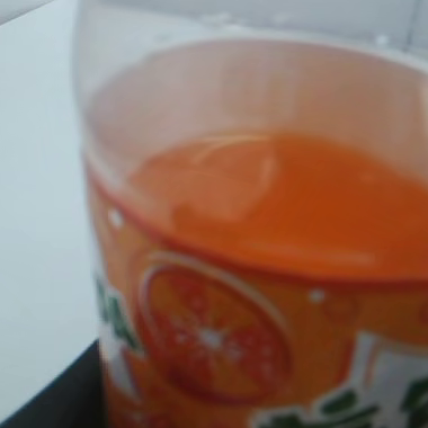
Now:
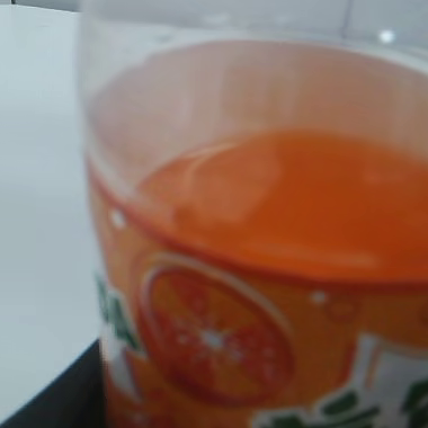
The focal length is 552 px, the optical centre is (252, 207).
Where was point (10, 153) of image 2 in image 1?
[76, 142]
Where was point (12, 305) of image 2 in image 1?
[75, 290]
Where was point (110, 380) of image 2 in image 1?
on the gripper
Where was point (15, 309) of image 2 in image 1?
[77, 293]
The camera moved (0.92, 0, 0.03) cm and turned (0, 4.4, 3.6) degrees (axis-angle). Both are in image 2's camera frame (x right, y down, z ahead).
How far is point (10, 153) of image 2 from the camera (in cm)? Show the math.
In image 1: (76, 142)
Lens distortion: small
With the camera's turn undone = (76, 142) rotated by (0, -4.4, -3.6) degrees = (24, 153)
Disparity in x = 24 − 10 = 14 px
Pixels from centre = 24 − 252 = -228 px
Depth = (focal length × move right − pixels from centre × move ahead) ÷ disparity = (552 × 0.92 − (-228) × 0.03) ÷ 14 = (507.84 − (-6.84)) ÷ 14 = 514.68 ÷ 14 = 36.8 cm
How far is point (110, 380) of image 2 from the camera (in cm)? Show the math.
In image 1: it moves with the camera, so can't triangulate
Depth ≈ 9.9 cm
